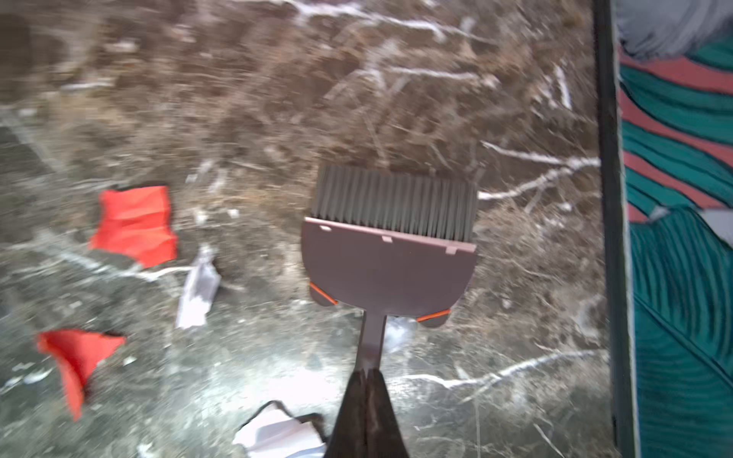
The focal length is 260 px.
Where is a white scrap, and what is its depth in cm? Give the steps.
Location: (202, 280)
Edges: (184, 284), (214, 294)
Size in the image = √((214 − 184)² + (294 − 284)²) = 32 px
Actual size ≈ 2.8 cm
Distance = focal length × actual size / size in the image = 260 × 2.8 / 32 = 22.8 cm
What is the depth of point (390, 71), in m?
0.247
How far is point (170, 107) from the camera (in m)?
0.243
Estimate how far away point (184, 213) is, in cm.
24.3
